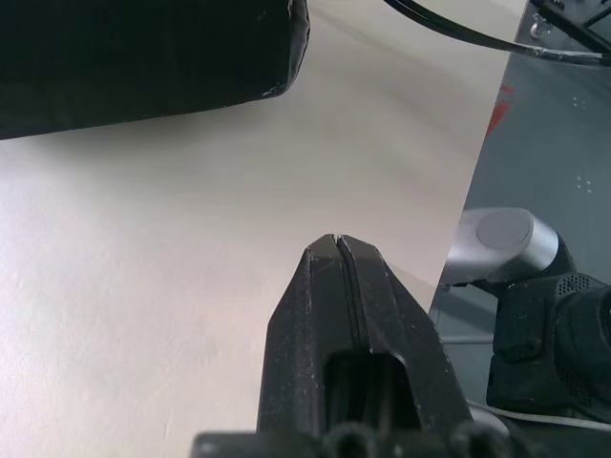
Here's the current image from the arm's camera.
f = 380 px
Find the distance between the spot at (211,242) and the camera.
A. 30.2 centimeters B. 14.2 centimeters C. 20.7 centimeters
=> C.
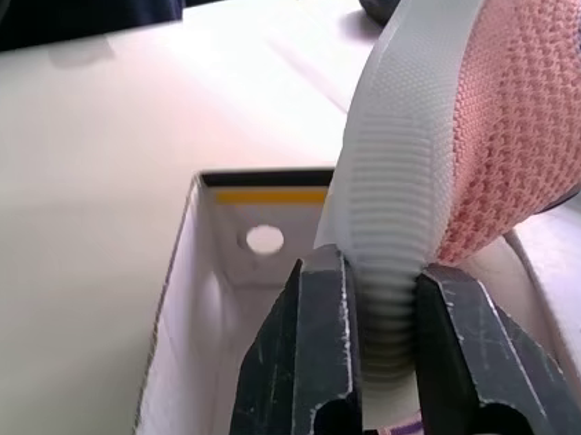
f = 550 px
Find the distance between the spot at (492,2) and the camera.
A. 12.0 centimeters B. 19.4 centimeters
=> A.
